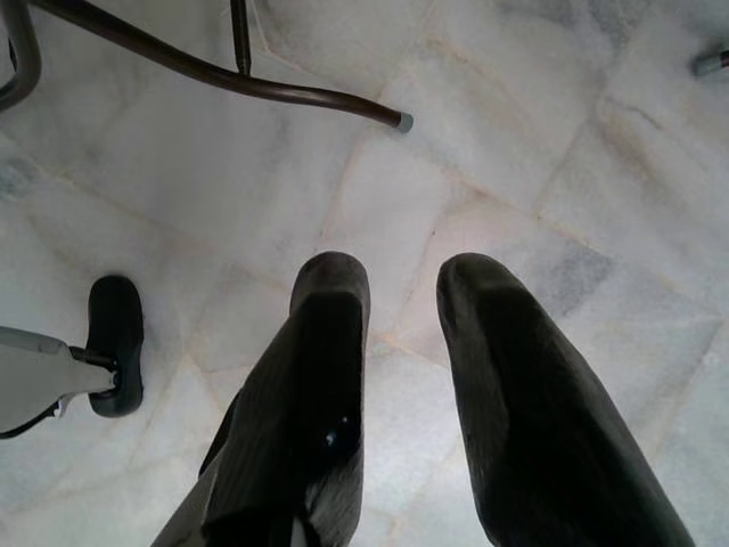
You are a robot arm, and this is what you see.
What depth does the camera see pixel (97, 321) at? Estimated at 0.619 m.
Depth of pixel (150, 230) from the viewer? It's roughly 0.648 m from the lens.
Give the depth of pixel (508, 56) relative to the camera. It's 0.653 m away.
